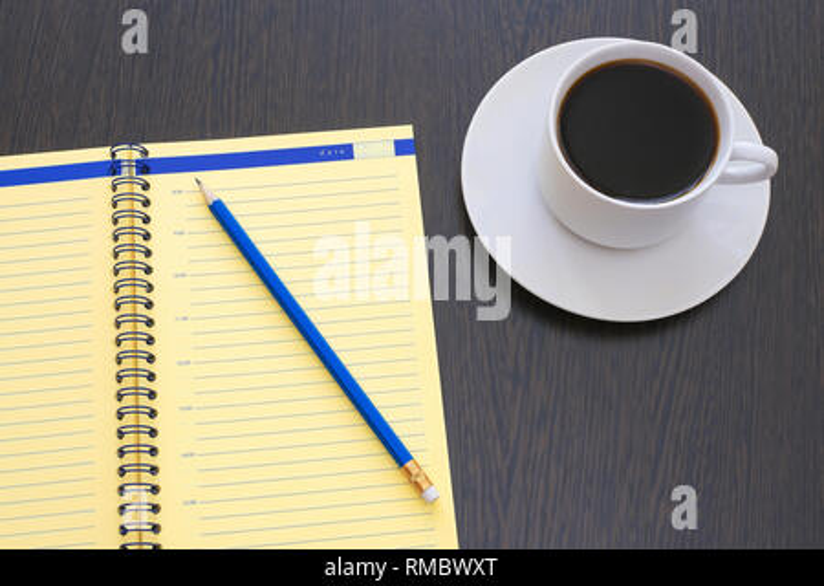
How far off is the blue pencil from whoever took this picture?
around 527 millimeters
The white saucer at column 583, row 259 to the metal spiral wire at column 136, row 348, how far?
around 214 millimeters
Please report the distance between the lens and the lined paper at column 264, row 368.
around 530 millimeters
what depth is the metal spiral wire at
around 530 millimeters
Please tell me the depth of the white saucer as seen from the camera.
around 518 millimeters
